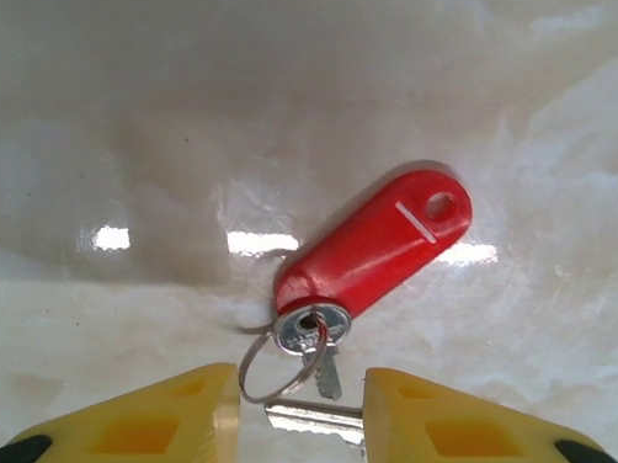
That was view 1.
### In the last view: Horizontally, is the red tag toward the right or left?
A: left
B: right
B: right

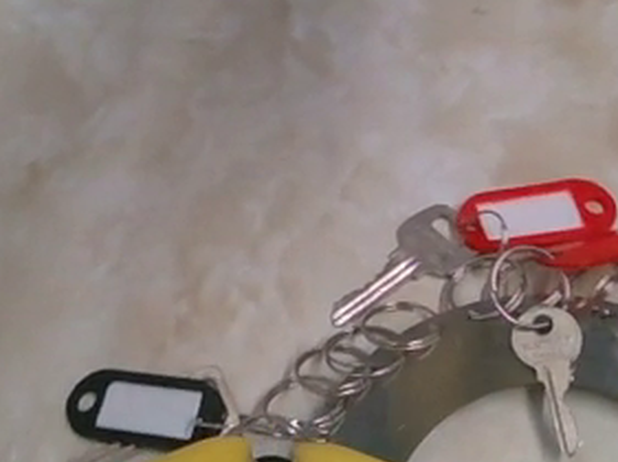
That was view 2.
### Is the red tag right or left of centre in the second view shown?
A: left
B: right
B: right

